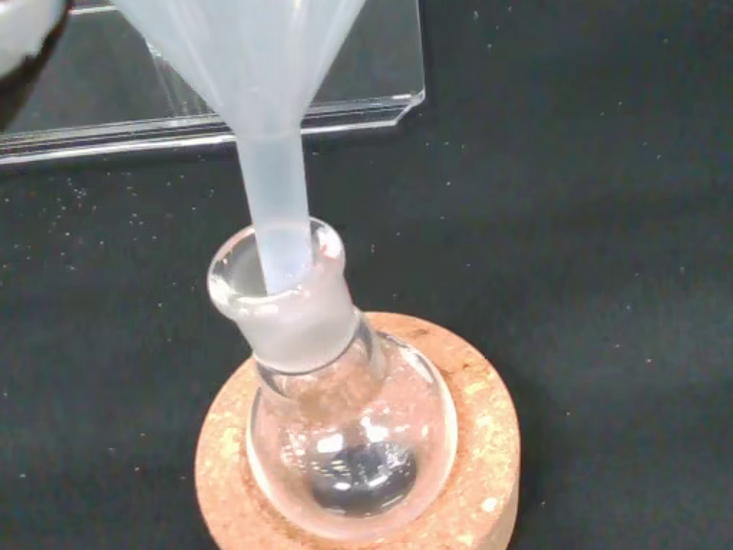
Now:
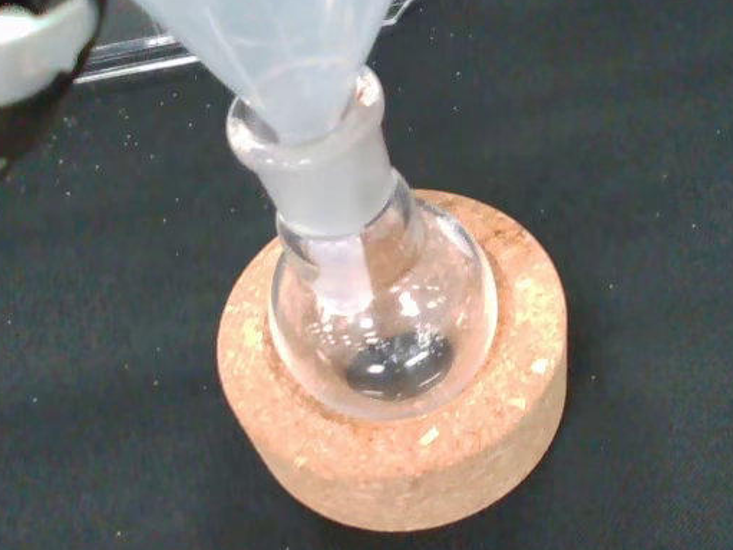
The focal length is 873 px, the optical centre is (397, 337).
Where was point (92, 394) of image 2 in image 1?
[77, 474]
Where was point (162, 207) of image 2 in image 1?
[159, 291]
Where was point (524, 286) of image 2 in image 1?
[483, 423]
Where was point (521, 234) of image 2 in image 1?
[486, 370]
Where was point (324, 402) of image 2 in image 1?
[290, 519]
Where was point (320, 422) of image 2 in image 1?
[284, 541]
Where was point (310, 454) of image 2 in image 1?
out of view
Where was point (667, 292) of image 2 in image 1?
[619, 424]
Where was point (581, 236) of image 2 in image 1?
[546, 360]
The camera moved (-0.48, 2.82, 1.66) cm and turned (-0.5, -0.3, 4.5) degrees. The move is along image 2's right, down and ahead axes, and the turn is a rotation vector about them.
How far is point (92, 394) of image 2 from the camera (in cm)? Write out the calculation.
In image 1: (77, 474)
Lens distortion: small
With the camera's turn undone = (77, 474) rotated by (0.5, 0.3, -4.5) degrees = (94, 490)
Parallax in y = 490 − 394 = 96 px
Pixels from centre = 490 − 337 = 153 px
Depth = (focal length × move down − pixels from centre × move ahead) / parallax = (873 × 2.82 − 153 × 1.66) / 96 = (2461.86 − 253.98) / 96 = 2207.88 / 96 = 23.0 cm
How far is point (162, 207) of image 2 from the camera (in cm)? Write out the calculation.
In image 1: (159, 291)
Lens distortion: small
With the camera's turn undone = (159, 291) rotated by (0.5, 0.3, -4.5) degrees = (161, 302)
Parallax in y = 302 − 207 = 95 px
Pixels from centre = 302 − 337 = -35 px
Depth = (focal length × move down − pixels from centre × move ahead) / parallax = (873 × 2.82 − (-35) × 1.66) / 95 = (2461.86 − (-58.1)) / 95 = 2519.96 / 95 = 26.5 cm
